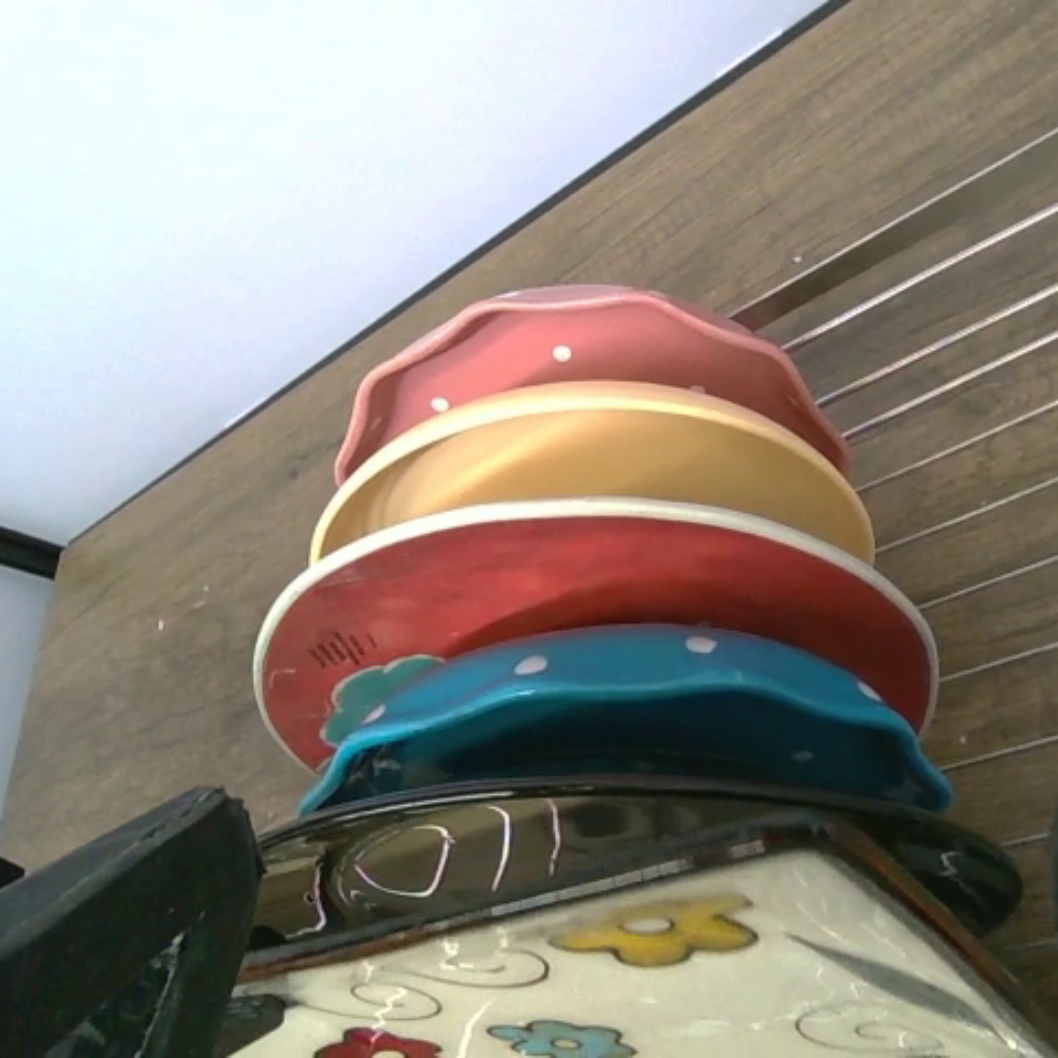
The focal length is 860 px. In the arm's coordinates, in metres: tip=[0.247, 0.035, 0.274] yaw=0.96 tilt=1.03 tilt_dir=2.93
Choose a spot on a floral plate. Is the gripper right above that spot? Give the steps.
Floral plate: at (664, 973)
Going straight down, the gripper lands at: (843, 881)
Offset right in the picture ~ -0.057 m
Offset up in the picture ~ -0.014 m
Picture right, in the arm's axes = (cos(yaw), sin(yaw)) = (cos(0.96), sin(0.96)) = (0.574, 0.819)
Picture up, in the arm's axes = (-sin(yaw), cos(yaw)) = (-0.819, 0.574)
Move = offset right * picture right + offset up * picture up = -0.057 * (0.574, 0.819) + (-0.014) * (-0.819, 0.574) = (-0.021, -0.055) m
Target = tip + move = (0.247, 0.035) + (-0.021, -0.055) = (0.226, -0.020) m
Length of the move = sqrt((-0.021)**2 + (-0.055)**2) = 0.059 m
Lined up (within 0.02 m)? 0.059 >= 0.02, so no
